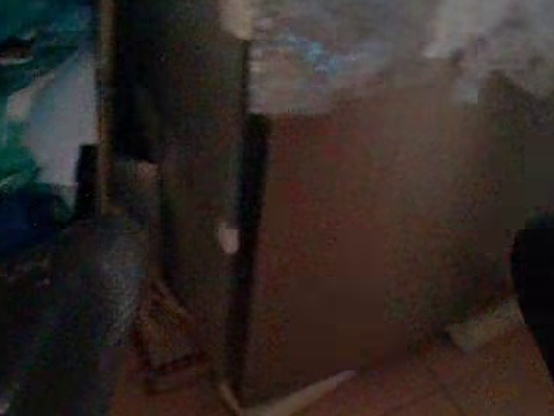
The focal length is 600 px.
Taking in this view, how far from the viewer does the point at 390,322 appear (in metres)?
0.917

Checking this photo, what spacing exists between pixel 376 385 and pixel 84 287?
0.965 metres

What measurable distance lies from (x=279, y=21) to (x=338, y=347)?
57.2 centimetres

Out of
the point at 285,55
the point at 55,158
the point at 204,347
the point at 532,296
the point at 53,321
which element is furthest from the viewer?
the point at 204,347

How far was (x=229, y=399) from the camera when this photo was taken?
0.901 metres

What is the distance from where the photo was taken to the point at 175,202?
2.666ft

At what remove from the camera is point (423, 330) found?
98.6cm

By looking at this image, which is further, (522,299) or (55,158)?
(55,158)

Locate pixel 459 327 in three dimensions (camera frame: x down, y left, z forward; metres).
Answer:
(0.211, -0.325, 1.063)

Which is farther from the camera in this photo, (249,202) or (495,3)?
(249,202)

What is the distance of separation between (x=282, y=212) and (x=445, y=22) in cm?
25.6

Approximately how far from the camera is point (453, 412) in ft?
3.162

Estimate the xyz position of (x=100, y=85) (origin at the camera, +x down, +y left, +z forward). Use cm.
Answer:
(-14.4, 20.7, 71.7)

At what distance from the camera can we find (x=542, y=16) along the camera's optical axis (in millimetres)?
524

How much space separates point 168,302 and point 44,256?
33.63 inches

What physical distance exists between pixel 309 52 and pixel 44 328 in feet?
1.405

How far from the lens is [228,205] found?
25.91 inches

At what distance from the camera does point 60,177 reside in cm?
64.6

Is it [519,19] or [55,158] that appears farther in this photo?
[55,158]

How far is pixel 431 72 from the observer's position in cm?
53.1

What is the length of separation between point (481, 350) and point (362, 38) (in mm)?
768

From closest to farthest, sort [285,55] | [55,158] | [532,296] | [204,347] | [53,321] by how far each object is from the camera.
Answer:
[53,321] → [532,296] → [285,55] → [55,158] → [204,347]

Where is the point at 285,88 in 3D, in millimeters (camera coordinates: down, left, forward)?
(-97, -8, 491)
